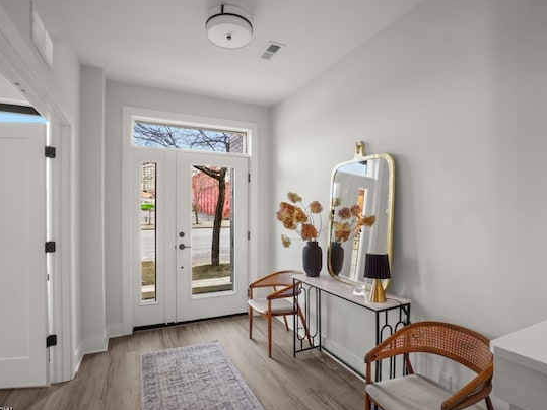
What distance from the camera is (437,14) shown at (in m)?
2.02

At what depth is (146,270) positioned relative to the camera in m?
3.75

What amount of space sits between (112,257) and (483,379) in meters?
3.44

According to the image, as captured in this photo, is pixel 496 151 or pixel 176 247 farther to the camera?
pixel 176 247

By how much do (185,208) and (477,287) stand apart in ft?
10.1

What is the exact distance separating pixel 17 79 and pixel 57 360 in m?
2.08

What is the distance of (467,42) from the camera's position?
1.85m

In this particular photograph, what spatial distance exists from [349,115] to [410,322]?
172cm

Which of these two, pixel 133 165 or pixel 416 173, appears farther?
pixel 133 165

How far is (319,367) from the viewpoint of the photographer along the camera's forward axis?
2.75 metres

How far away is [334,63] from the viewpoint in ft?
9.87

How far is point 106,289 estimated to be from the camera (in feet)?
11.5

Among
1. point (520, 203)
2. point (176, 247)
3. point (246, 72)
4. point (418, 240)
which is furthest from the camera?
point (176, 247)

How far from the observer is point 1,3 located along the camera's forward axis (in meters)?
1.34

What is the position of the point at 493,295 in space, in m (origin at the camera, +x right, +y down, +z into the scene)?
(1.16, 0.48, 1.69)

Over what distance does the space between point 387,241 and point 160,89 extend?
3014 millimetres

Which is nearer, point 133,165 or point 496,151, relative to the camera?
point 496,151

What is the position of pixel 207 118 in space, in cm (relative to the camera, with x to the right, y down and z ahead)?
(-80, -106, 398)

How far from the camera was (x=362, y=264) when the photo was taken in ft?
8.32

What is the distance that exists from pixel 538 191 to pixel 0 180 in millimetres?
3386

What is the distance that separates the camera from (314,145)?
3333mm

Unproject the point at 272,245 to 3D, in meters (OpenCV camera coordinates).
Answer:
(-0.01, 0.53, 4.26)

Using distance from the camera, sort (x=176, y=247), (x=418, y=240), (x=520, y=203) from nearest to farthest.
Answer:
(x=520, y=203) < (x=418, y=240) < (x=176, y=247)
